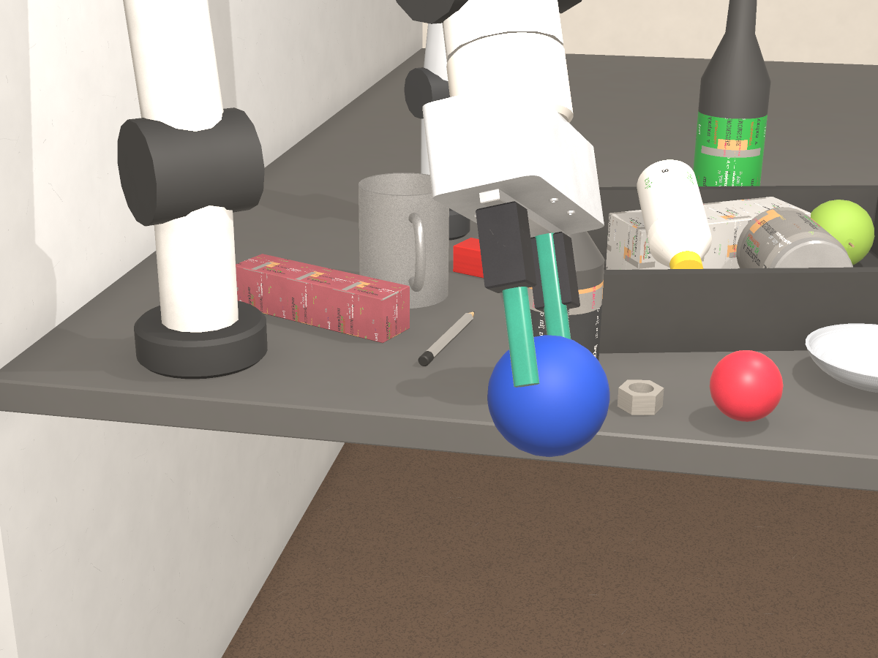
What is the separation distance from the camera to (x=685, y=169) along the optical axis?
1.253 meters

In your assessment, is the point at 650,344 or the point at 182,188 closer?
the point at 182,188

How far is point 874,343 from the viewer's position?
3.666ft

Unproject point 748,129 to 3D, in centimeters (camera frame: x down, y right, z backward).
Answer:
(-21.9, 33.9, -137.0)

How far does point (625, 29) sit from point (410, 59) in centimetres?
103.7

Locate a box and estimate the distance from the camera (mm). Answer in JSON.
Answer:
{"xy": [324, 297], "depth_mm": 1165}

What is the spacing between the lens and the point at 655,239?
120.0 cm

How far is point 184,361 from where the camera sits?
105.6cm

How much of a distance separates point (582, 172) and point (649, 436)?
31.4cm

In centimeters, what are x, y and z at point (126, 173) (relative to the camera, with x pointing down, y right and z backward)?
(-13.1, -26.3, -104.9)

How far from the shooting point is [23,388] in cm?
105.9

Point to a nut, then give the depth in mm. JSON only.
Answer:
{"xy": [640, 397], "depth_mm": 1000}

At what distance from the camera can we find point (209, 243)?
1.048m

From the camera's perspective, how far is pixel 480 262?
1.314 meters

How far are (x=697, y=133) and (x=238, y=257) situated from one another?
53.2cm

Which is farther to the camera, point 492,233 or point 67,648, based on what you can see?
point 67,648

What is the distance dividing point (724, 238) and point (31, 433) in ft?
2.315

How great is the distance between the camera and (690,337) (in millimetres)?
1126

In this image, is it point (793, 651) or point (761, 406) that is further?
point (793, 651)
